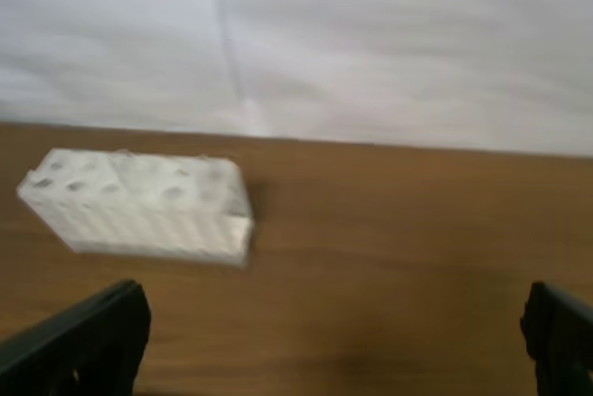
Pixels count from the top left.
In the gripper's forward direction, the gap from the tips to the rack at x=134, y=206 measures 179mm.
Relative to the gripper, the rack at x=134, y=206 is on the left.
